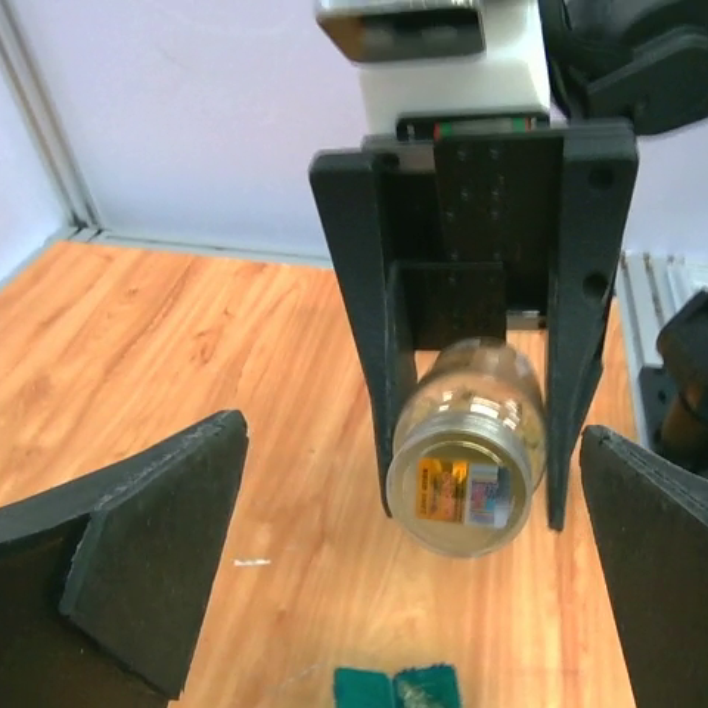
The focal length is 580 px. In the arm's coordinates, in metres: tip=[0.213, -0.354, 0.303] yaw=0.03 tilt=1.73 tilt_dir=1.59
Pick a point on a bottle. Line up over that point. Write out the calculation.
Bottle: pixel (468, 465)
Going straight down, the gripper lands at: (410, 449)
Offset right in the image ≈ 0.015 m
Offset up in the image ≈ -0.005 m
Image right, in the arm's axes = (cos(yaw), sin(yaw)) = (cos(0.03), sin(0.03)) = (1.000, 0.030)
Image up, in the arm's axes = (-sin(yaw), cos(yaw)) = (-0.030, 1.000)
Move = offset right · image right + offset up · image up = 0.015 · (1.000, 0.030) + (-0.005) · (-0.030, 1.000) = (0.015, -0.005) m
Goal = tip + move = (0.213, -0.354) + (0.015, -0.005) = (0.228, -0.359) m
Distance to move = √(0.015² + (-0.005)²) = 0.016 m
Lined up already (within 0.02 m)? 0.016 < 0.02, so yes
